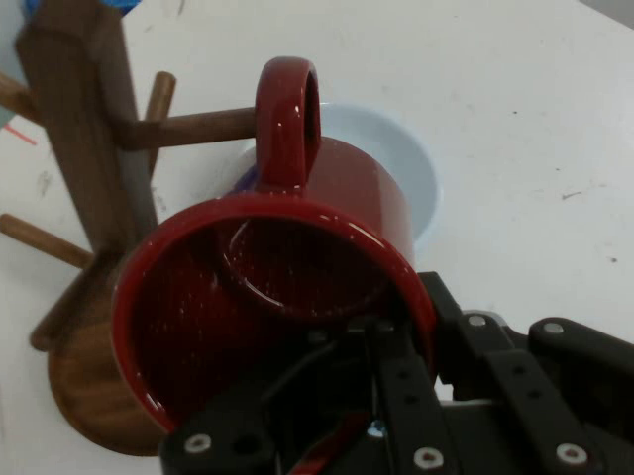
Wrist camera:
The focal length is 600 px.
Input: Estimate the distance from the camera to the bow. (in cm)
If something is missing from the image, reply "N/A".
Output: N/A
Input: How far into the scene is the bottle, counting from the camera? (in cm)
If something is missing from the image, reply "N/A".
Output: N/A
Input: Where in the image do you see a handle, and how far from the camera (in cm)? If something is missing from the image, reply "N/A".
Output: (287, 121), 16 centimeters
